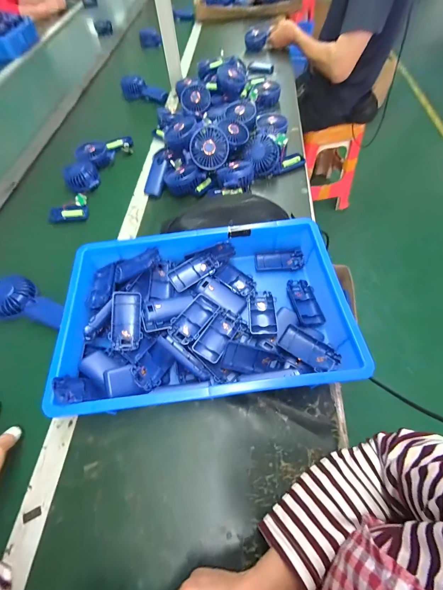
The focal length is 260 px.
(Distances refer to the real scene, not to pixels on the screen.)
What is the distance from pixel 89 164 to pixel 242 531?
0.823 meters

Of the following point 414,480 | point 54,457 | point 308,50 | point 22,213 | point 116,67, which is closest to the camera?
point 414,480

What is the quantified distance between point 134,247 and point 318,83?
1118 millimetres

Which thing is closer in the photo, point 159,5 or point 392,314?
point 159,5

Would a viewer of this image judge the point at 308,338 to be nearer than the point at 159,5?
Yes

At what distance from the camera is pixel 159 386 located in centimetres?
37.6

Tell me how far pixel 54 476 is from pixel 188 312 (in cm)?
29.6

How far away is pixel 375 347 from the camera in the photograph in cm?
140.7

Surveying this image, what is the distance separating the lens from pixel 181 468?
0.364 m

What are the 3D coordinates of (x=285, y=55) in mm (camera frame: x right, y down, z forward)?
(253, -947, 1033)

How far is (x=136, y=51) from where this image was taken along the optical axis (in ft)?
3.935

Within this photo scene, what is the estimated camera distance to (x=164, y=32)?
2.641 feet

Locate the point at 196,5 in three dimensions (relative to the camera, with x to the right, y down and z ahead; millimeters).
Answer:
(-122, -1395, 1257)

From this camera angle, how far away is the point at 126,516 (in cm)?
34.2

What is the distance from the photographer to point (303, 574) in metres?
0.252

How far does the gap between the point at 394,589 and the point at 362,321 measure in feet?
4.673

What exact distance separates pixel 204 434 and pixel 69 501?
0.197 metres

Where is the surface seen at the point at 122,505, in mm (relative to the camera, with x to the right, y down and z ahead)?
(-131, 281, 348)

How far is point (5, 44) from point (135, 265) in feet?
4.860

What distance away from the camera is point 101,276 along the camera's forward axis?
49.5 centimetres

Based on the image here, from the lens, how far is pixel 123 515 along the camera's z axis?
342 millimetres

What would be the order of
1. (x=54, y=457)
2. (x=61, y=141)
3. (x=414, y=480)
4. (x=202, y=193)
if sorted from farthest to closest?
1. (x=61, y=141)
2. (x=202, y=193)
3. (x=54, y=457)
4. (x=414, y=480)

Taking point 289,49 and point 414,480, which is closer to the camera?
point 414,480
